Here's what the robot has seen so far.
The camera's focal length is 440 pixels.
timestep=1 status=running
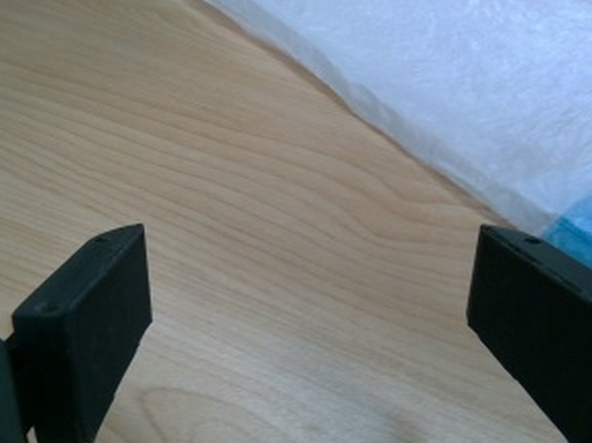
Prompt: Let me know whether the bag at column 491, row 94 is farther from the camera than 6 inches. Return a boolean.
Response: true

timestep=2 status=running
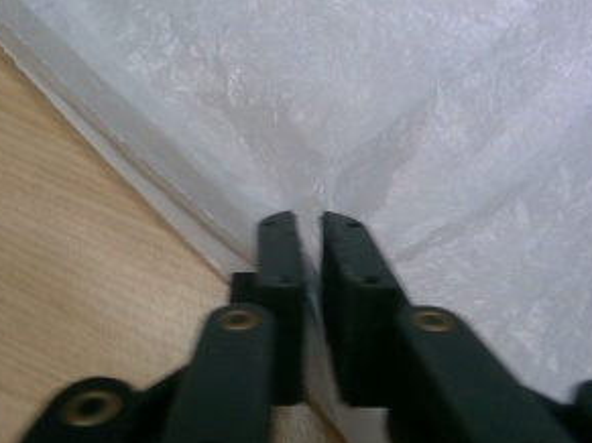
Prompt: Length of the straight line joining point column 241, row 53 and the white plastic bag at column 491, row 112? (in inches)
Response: The direct distance between point column 241, row 53 and the white plastic bag at column 491, row 112 works out to 3.1 inches.

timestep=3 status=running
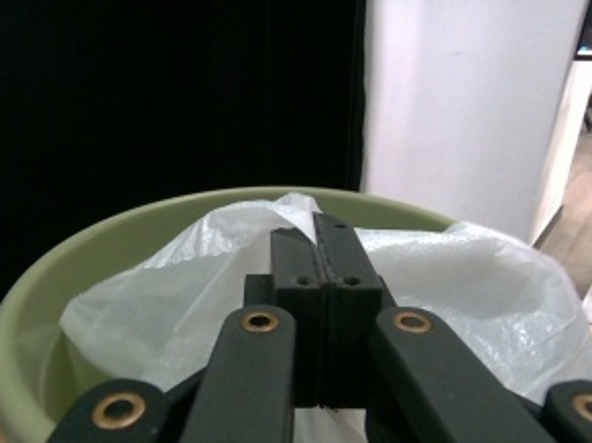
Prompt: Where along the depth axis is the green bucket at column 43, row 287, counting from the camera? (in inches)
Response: Looking through the camera, the green bucket at column 43, row 287 is about 7.3 inches away.

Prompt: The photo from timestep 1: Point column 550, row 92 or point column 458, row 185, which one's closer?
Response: Of point column 458, row 185 and point column 550, row 92, the lower depth value goes to point column 458, row 185.

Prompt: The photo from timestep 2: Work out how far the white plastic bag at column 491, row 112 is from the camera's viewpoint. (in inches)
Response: The distance between the camera and the white plastic bag at column 491, row 112 comes out to 5.3 inches.

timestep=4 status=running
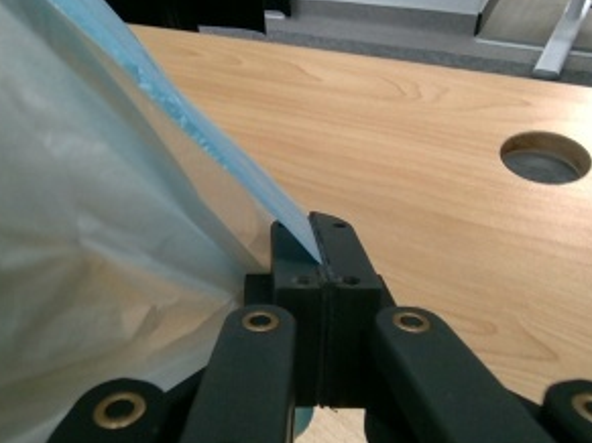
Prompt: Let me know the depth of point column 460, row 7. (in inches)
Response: From where the picture was taken, point column 460, row 7 is about 62.5 inches away.

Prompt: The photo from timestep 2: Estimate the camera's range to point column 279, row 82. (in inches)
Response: The depth of point column 279, row 82 is 5.4 inches.

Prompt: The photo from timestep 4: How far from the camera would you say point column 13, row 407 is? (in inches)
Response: By my estimate, point column 13, row 407 is 6.6 inches from the camera.

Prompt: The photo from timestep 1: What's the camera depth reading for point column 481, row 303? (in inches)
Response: The depth of point column 481, row 303 is 3.8 inches.

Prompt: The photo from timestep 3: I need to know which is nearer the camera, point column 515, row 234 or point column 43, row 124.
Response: Of point column 515, row 234 and point column 43, row 124, the shallower in depth is point column 43, row 124.

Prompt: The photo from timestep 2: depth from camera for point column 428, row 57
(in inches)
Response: Point column 428, row 57 is at a depth of 6.0 inches.

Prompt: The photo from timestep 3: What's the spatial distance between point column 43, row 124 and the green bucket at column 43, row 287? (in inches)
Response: Straight-line distance, point column 43, row 124 to the green bucket at column 43, row 287: 41.6 inches.

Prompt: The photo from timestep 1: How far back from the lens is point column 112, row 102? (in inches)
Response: Point column 112, row 102 has a depth from the camera of 9.5 inches.

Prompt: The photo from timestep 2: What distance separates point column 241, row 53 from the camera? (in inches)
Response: Point column 241, row 53 appears at a camera distance of 5.7 inches.

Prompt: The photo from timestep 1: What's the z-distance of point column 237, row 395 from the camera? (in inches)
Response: The distance between the lens and point column 237, row 395 is 5.2 inches.

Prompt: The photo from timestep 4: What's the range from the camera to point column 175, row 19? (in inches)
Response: The depth of point column 175, row 19 is 57.9 inches.

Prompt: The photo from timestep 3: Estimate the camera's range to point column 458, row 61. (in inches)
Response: Measured from the camera, point column 458, row 61 is 66.6 inches away.

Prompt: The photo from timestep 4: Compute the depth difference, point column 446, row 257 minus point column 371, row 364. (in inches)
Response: The distance from the camera to point column 446, row 257 exceeds that to point column 371, row 364 by 6.3 inches.

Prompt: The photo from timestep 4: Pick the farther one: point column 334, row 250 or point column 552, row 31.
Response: When point column 334, row 250 and point column 552, row 31 are compared by camera distance, the farther is point column 552, row 31.

